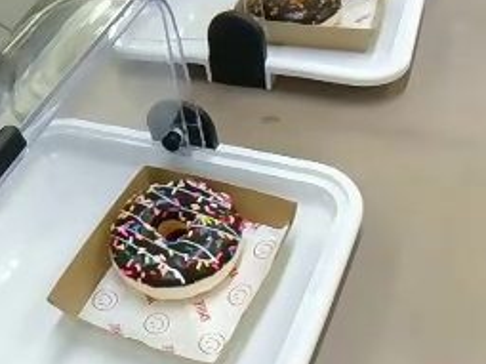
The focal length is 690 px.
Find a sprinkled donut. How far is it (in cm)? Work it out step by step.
Position in the image: (174, 246)
Opposite edges: (111, 239), (239, 239)
Size in pixels = 239 - 111 = 128 px
Actual size ≈ 8.9 cm
Depth = focal length * actual size / size in pixels = 690 * 8.9 / 128 = 48.0 cm
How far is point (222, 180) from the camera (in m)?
0.527
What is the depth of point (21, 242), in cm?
54.2
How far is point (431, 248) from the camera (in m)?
0.476
